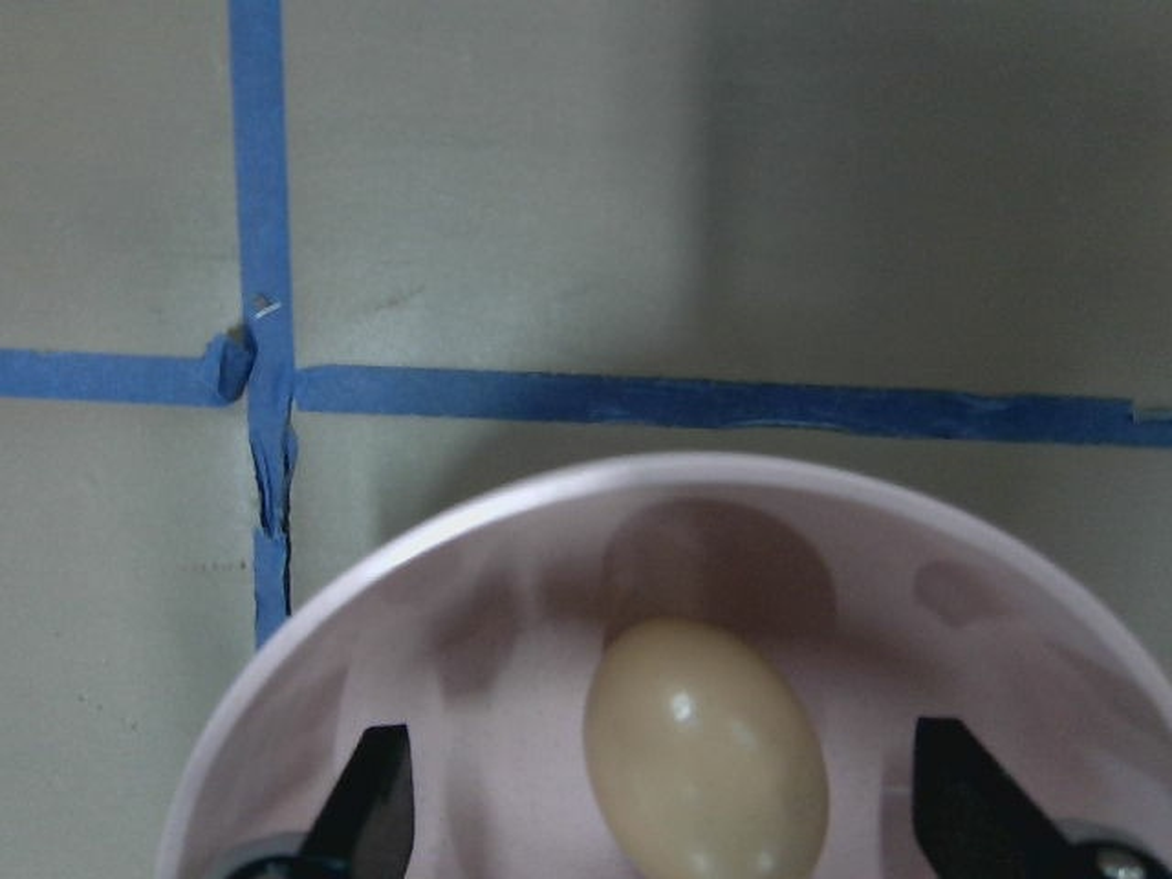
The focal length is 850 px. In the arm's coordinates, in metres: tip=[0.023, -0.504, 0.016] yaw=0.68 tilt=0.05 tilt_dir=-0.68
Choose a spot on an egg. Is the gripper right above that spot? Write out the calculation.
Egg: at (705, 751)
Going straight down, the gripper lands at: (656, 747)
Error right in the image ≈ 0.007 m
Error up in the image ≈ 0.006 m
Image right, in the arm's axes = (cos(yaw), sin(yaw)) = (cos(0.68), sin(0.68)) = (0.778, 0.629)
Image up, in the arm's axes = (-sin(yaw), cos(yaw)) = (-0.629, 0.778)
Move = error right × image right + error up × image up = 0.007 × (0.778, 0.629) + 0.006 × (-0.629, 0.778) = (0.002, 0.009) m
New position = tip + move = (0.023, -0.504) + (0.002, 0.009) = (0.025, -0.495) m
Distance to move = √(0.002² + 0.009²) = 0.009 m
Lined up (within 0.02 m)? 0.009 < 0.02, so yes
